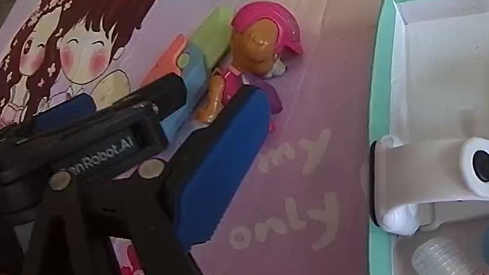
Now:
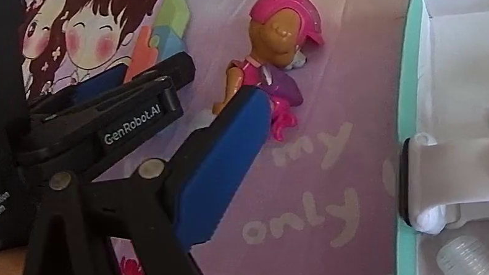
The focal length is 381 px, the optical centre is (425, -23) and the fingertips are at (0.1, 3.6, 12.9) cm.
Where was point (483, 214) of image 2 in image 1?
[456, 216]
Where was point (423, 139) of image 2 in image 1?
[389, 142]
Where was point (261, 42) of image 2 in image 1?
[240, 52]
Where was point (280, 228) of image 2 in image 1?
[264, 233]
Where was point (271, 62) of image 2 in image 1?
[251, 70]
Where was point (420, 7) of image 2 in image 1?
[393, 14]
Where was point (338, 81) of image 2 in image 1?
[318, 88]
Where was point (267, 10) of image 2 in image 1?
[246, 20]
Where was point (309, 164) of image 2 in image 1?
[290, 169]
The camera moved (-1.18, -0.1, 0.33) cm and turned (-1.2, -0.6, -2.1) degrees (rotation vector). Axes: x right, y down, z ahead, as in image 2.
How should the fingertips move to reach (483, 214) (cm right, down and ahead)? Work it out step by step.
Match in image 1: (456, 216)
Lens distortion: too large to triangulate
Depth ≈ 12.4 cm
Right of the camera ≈ 2.2 cm
Down from the camera ≈ 9.1 cm
Offset = (right, down, depth) - fingertips = (2.2, 9.1, 12.4) - (0.1, 3.6, 12.9) = (2.1, 5.5, -0.5) cm
Would closing now pinch that exact spot? no
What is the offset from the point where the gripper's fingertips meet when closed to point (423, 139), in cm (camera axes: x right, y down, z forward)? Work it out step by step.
Match in image 1: (389, 142)
Lens distortion: too large to triangulate
Depth ≈ 11.4 cm
Right of the camera ≈ -0.1 cm
Down from the camera ≈ 5.2 cm
Offset = (right, down, depth) - fingertips = (-0.1, 5.2, 11.4) - (0.1, 3.6, 12.9) = (-0.2, 1.6, -1.5) cm
Would closing now pinch that exact spot? maybe
